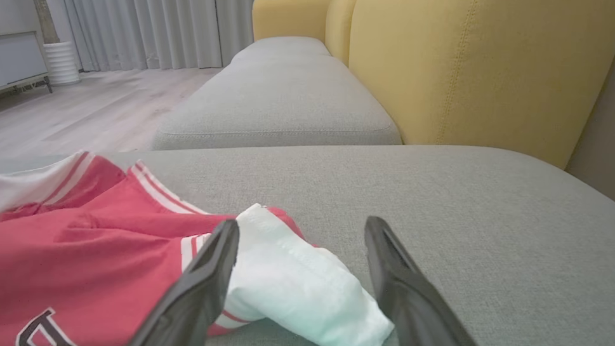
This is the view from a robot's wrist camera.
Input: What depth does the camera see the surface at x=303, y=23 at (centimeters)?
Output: Around 275 cm.
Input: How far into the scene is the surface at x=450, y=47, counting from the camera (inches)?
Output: It's 23 in away.
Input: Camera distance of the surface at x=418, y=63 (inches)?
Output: The camera is 27 in from the surface at x=418, y=63.
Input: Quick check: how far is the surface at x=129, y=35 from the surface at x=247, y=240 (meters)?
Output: Looks like 4.19 m.
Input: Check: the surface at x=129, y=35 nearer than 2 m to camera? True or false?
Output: false
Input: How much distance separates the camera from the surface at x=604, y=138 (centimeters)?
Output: Looks like 59 cm.
